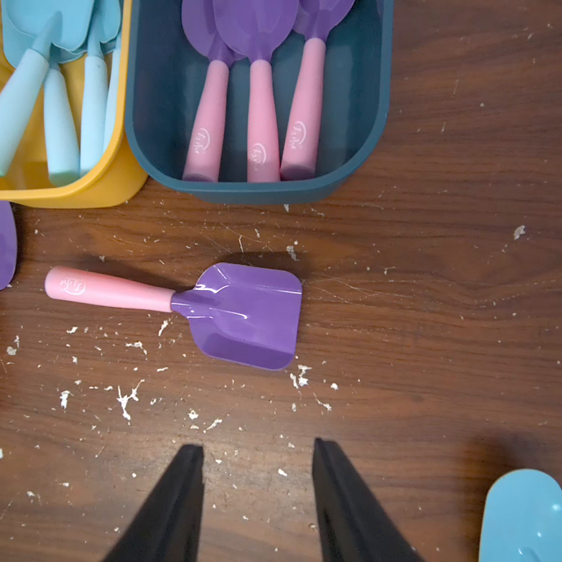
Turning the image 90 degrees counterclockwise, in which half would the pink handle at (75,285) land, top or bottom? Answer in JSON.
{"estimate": "bottom"}
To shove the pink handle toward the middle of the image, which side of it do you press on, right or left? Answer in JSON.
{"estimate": "left"}
